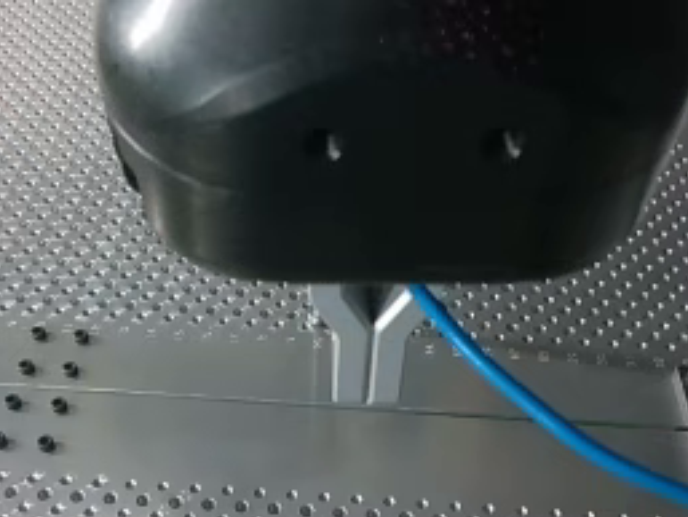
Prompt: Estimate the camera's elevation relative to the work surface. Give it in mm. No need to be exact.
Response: 440

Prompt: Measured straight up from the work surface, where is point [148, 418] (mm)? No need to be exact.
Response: 0

